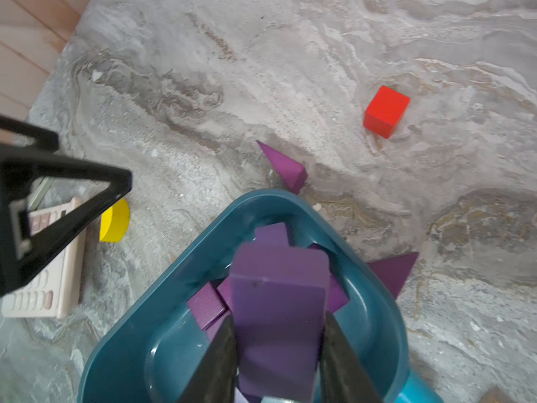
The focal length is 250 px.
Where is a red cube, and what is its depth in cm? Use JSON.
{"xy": [387, 107], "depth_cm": 23.3}
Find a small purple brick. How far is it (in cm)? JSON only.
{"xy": [207, 305], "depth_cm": 23.1}
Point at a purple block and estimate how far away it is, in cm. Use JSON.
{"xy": [278, 276], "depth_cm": 7.4}
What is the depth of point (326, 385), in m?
0.078
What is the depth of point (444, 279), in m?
0.216
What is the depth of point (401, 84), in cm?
26.6
